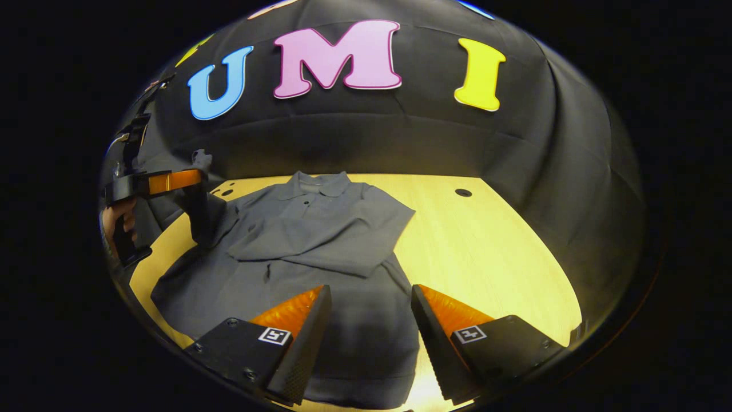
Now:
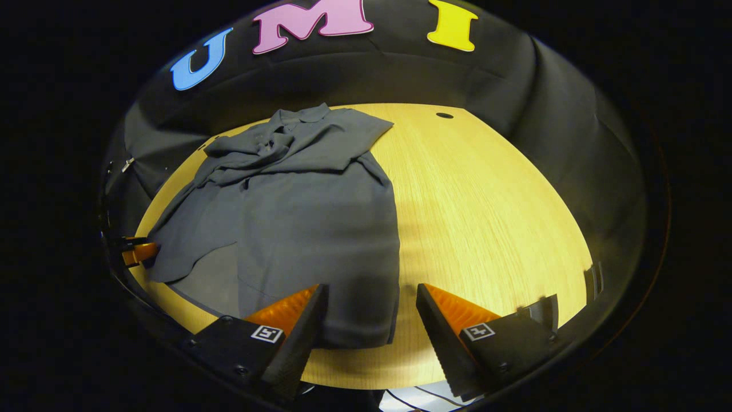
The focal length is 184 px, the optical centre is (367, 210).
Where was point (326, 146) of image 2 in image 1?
[350, 245]
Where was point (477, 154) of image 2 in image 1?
[494, 245]
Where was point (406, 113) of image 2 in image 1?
[426, 191]
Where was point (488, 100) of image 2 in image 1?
[505, 168]
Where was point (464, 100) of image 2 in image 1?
[482, 169]
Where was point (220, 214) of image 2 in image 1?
[241, 298]
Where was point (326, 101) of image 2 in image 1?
[346, 169]
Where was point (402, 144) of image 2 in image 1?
[424, 239]
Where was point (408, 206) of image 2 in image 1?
hidden
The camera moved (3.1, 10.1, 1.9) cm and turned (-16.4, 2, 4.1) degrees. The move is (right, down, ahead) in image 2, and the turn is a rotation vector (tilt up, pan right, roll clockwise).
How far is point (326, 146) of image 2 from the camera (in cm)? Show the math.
Match in image 1: (350, 245)
Lens distortion: too large to triangulate
Depth: about 28.9 cm
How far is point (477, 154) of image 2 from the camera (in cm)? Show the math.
Match in image 1: (494, 245)
Lens distortion: too large to triangulate
Depth: about 30.5 cm
